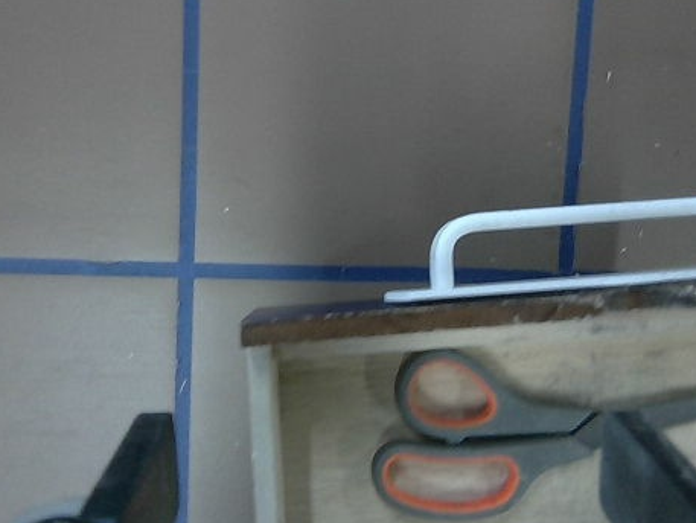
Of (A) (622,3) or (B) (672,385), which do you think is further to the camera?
(A) (622,3)

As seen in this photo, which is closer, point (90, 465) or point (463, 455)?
point (463, 455)

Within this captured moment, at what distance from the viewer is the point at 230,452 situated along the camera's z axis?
0.46 m

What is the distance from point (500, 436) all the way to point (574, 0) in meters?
0.27

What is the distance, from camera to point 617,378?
0.35 m

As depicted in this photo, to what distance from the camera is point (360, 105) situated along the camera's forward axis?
0.44 m

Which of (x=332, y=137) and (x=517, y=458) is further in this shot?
(x=332, y=137)

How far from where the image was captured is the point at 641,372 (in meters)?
0.35

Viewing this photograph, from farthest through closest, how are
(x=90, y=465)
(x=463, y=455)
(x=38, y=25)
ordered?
(x=90, y=465) > (x=38, y=25) > (x=463, y=455)

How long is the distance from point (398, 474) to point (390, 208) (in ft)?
0.56

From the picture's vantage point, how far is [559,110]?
1.451 ft

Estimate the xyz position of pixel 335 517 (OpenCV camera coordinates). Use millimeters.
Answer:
(-6, 121, 340)

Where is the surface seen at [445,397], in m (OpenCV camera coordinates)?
(0.047, 0.065, 0.343)

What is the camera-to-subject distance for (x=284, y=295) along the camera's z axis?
0.45 metres

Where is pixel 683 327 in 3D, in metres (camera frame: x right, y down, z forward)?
(0.162, 0.032, 0.347)

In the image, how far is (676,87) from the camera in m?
0.44

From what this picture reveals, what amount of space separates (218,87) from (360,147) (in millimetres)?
94

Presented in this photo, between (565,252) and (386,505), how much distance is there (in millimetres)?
204

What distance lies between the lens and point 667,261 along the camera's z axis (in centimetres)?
45.7

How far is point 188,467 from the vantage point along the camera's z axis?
0.46m

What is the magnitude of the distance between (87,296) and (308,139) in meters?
0.17

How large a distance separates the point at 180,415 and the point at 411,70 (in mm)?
261

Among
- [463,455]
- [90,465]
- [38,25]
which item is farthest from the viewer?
[90,465]
